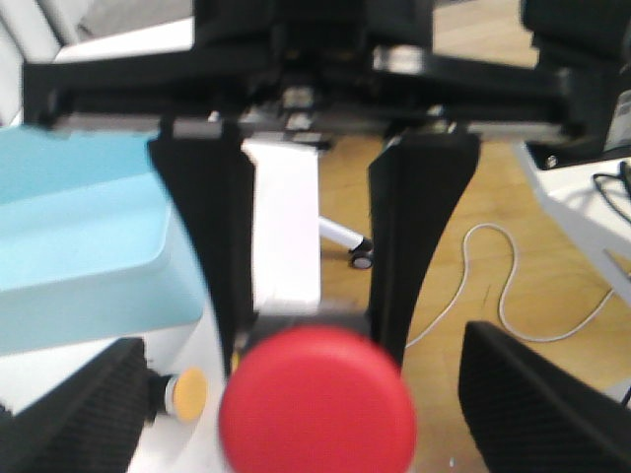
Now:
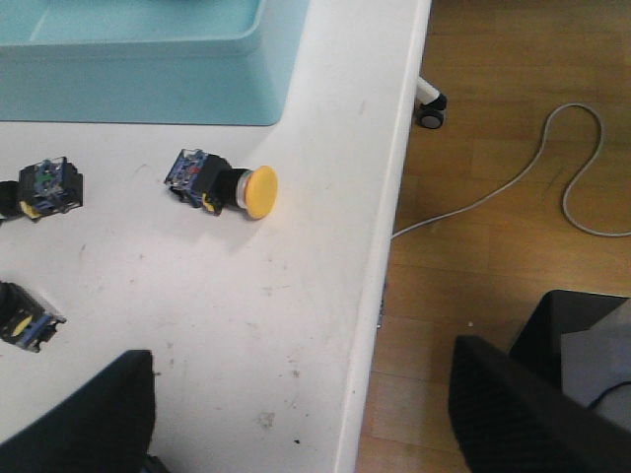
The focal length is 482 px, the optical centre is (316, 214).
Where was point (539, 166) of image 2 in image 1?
[469, 285]
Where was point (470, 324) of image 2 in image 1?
[451, 464]
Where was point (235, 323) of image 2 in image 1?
out of view
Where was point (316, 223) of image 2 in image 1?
hidden
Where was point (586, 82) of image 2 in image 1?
[486, 204]
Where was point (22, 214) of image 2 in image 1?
out of view
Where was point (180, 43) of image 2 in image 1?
[96, 275]
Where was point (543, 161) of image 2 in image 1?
[471, 280]
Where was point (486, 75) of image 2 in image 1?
hidden
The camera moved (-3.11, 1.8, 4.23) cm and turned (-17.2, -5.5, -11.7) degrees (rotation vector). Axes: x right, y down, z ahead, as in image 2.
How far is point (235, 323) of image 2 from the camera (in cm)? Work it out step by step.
Match in image 1: out of view, so can't triangulate
Depth by eye ≈ 31.8 cm
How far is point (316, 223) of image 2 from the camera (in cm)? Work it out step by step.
Match in image 1: hidden, so can't triangulate
Depth by eye ≈ 33.9 cm
